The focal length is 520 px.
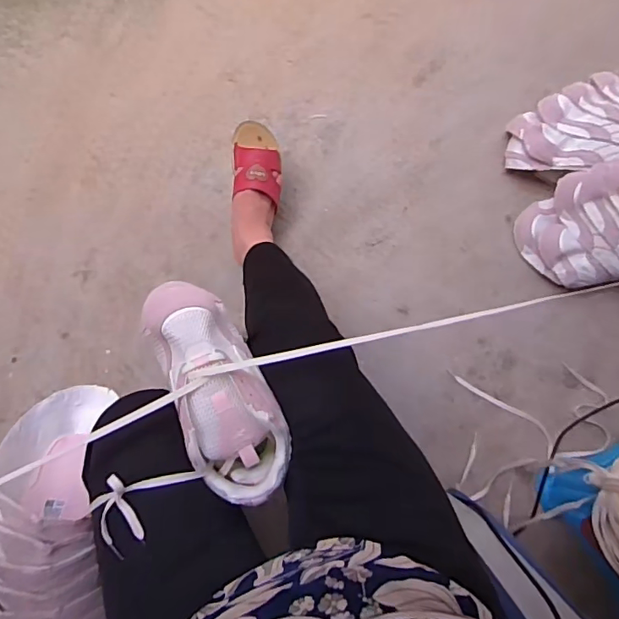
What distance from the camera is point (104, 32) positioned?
1.091 m

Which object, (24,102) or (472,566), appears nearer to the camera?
(472,566)

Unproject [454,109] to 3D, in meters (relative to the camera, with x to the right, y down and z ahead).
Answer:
(0.290, -0.399, 1.040)

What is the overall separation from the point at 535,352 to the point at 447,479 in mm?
274

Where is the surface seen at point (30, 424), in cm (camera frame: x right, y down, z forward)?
(-35.5, 14.6, 66.2)

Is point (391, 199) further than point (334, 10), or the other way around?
point (334, 10)

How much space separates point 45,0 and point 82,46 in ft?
0.466

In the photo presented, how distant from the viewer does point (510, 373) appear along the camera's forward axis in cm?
91.3

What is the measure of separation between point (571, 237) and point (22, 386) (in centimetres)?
98.7

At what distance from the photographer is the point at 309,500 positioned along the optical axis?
574 millimetres

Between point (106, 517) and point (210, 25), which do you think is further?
point (210, 25)

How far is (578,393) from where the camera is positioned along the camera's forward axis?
89.8 cm

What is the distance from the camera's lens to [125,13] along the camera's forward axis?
109.9cm

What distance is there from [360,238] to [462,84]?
392 mm

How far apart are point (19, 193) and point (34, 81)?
249 mm

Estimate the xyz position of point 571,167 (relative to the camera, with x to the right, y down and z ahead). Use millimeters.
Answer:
(463, -252, 922)

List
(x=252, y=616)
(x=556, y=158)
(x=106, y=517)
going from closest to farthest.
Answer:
(x=252, y=616) < (x=106, y=517) < (x=556, y=158)

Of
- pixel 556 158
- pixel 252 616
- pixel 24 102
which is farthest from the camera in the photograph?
pixel 24 102

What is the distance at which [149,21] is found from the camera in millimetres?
1093

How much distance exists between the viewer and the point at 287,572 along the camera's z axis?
1.483 ft

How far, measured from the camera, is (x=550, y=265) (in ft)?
3.011

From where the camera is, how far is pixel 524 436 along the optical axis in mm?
874

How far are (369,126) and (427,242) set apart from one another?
10.77 inches
